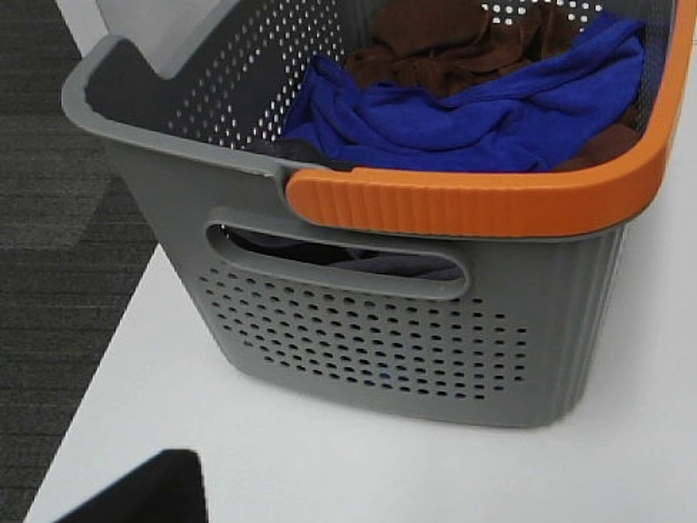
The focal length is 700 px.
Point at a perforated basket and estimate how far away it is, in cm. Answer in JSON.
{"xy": [487, 346], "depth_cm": 34.0}
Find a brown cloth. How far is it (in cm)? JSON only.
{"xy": [443, 46], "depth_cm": 56.6}
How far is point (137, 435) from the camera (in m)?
0.418
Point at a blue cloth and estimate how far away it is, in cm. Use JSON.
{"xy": [529, 120], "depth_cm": 51.6}
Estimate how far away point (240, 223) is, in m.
0.297
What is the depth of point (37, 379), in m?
1.277
